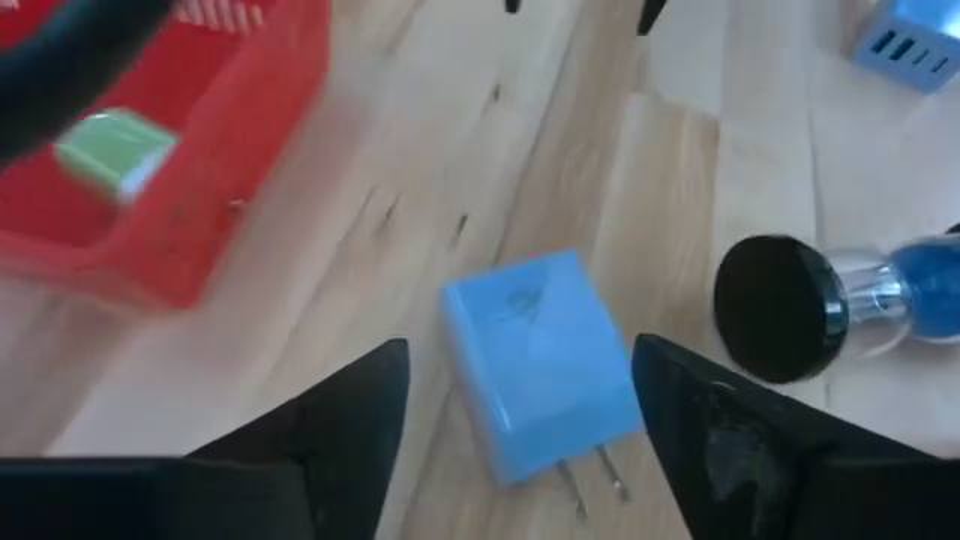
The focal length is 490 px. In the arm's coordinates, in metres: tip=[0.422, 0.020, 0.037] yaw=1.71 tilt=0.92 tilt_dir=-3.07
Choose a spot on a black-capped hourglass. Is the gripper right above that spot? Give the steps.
Black-capped hourglass: at (840, 299)
Going straight down, the gripper lands at: (509, 403)
Error right in the picture ≈ 0.088 m
Error up in the picture ≈ 0.023 m
Picture right, in the arm's axes = (cos(yaw), sin(yaw)) = (cos(1.71), sin(1.71)) = (-0.139, 0.990)
Picture up, in the arm's axes = (-sin(yaw), cos(yaw)) = (-0.990, -0.139)
Move = error right × picture right + error up × picture up = 0.088 × (-0.139, 0.990) + 0.023 × (-0.990, -0.139) = (-0.035, 0.084) m
Goal = tip + move = (0.422, 0.020) + (-0.035, 0.084) = (0.387, 0.104) m
Length of the move = √((-0.035)² + 0.084²) = 0.091 m
Lined up (within 0.02 m)? 0.091 ≥ 0.02, so no
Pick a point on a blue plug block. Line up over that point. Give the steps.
Blue plug block: at (536, 362)
Going straight down, the gripper lands at: (509, 403)
Error right in the picture ≈ 0.008 m
Error up in the picture ≈ 0.012 m
Picture right, in the arm's axes = (cos(yaw), sin(yaw)) = (cos(1.71), sin(1.71)) = (-0.139, 0.990)
Picture up, in the arm's axes = (-sin(yaw), cos(yaw)) = (-0.990, -0.139)
Move = error right × picture right + error up × picture up = 0.008 × (-0.139, 0.990) + 0.012 × (-0.990, -0.139) = (-0.013, 0.006) m
Goal = tip + move = (0.422, 0.020) + (-0.013, 0.006) = (0.409, 0.026) m
Length of the move = √((-0.013)² + 0.006²) = 0.014 m
Lined up before moving (within 0.02 m)? 0.014 < 0.02, so yes
